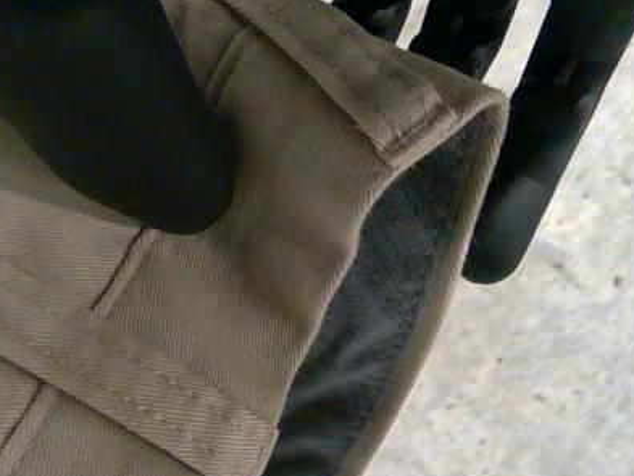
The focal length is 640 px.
Along the camera's viewing axis, the spot at pixel (489, 473) is 0.691m out.
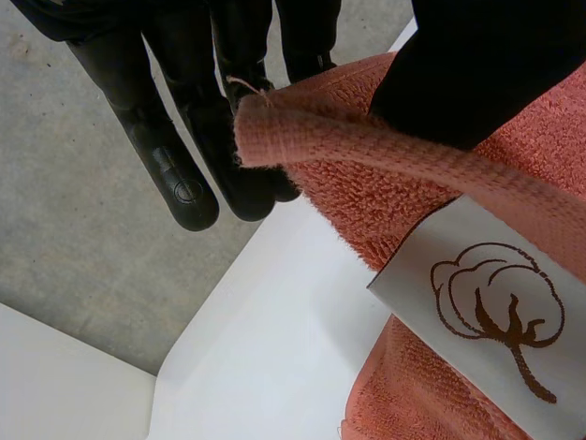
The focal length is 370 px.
Along the camera's viewing axis, the spot at pixel (71, 233) is 0.547m out.
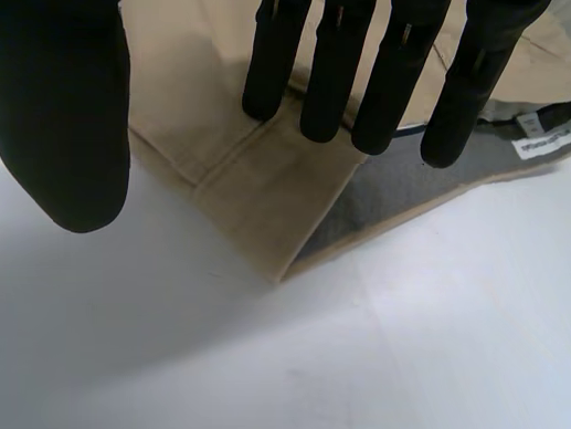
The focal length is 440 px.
Along the camera's viewing axis, the spot at pixel (549, 406) is 0.224m out.
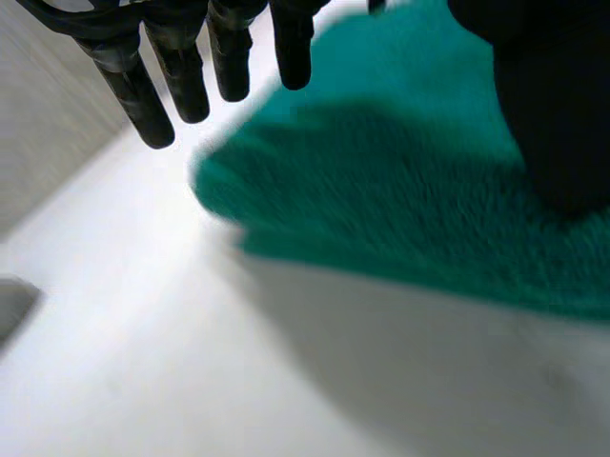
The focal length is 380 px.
Along the camera's viewing axis, the spot at pixel (122, 150) is 0.451m out.
